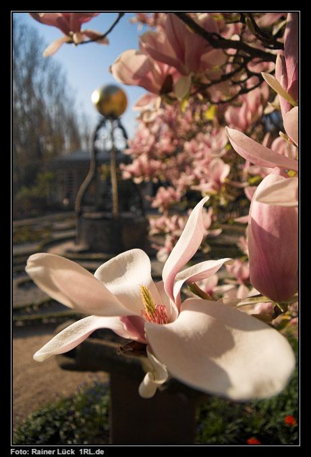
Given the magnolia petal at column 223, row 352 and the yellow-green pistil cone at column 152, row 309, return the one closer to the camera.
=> magnolia petal
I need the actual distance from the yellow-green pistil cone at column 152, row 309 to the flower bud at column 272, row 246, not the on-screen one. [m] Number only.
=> 0.087
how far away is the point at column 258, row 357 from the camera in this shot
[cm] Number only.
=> 23.4
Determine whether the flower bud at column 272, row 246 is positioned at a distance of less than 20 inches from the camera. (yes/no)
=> yes
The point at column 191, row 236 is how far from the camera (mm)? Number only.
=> 283
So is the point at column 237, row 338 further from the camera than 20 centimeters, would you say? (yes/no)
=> yes
